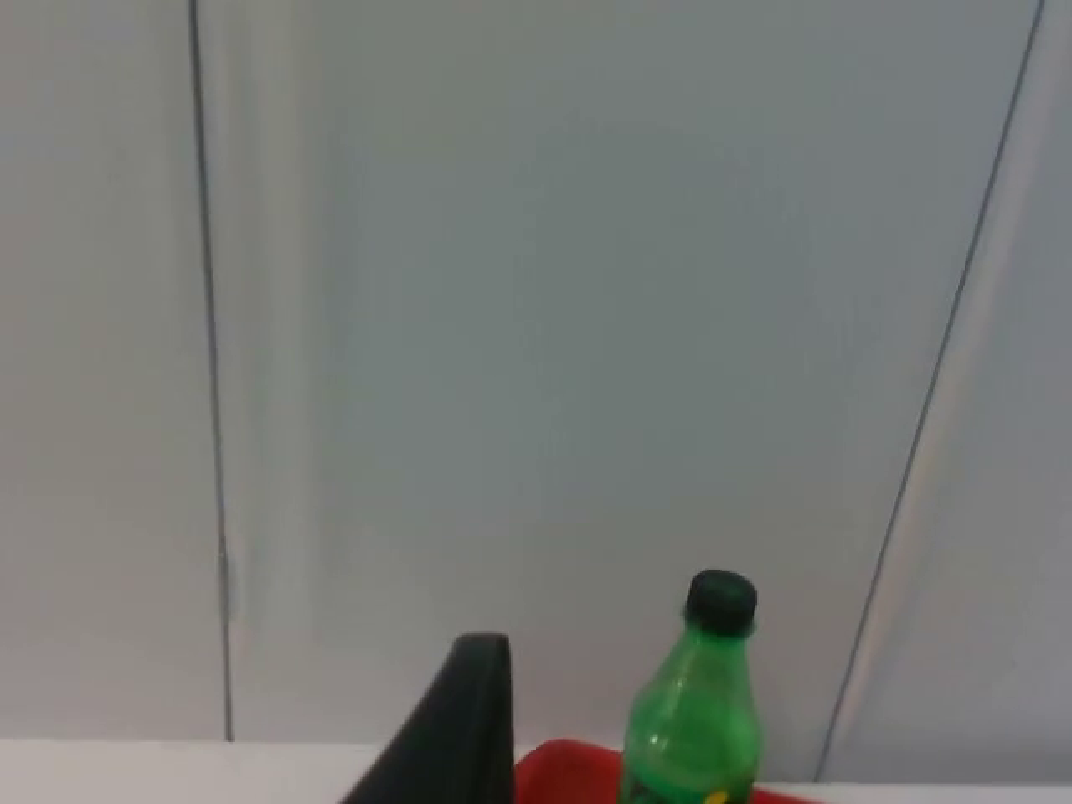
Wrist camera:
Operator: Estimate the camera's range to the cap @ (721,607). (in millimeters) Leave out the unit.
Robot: 433
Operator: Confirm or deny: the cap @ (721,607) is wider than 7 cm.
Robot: No
